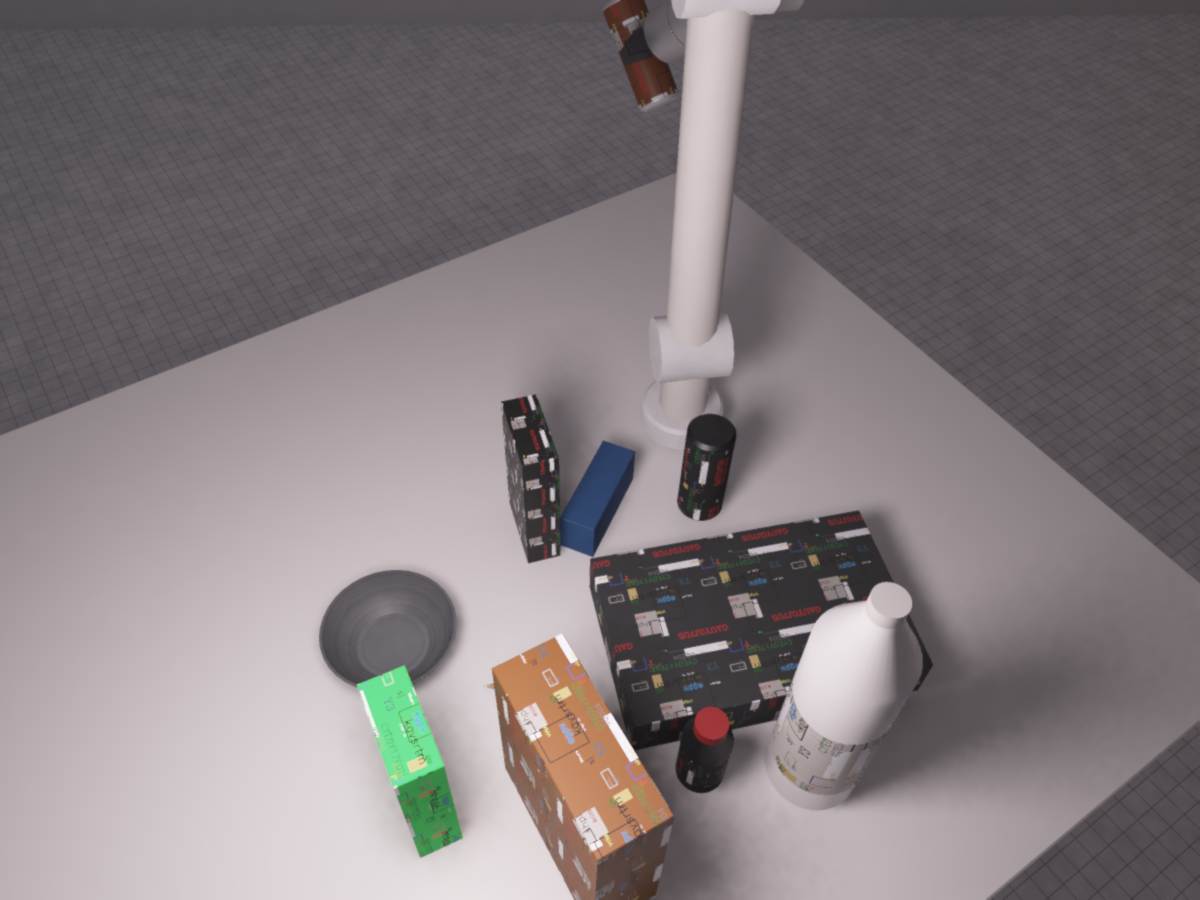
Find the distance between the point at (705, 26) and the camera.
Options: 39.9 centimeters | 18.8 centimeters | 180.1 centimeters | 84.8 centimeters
84.8 centimeters
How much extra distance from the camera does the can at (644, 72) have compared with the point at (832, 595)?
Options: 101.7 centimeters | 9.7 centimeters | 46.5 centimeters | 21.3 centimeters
21.3 centimeters
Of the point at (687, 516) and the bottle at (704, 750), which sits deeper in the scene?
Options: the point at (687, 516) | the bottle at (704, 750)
the point at (687, 516)
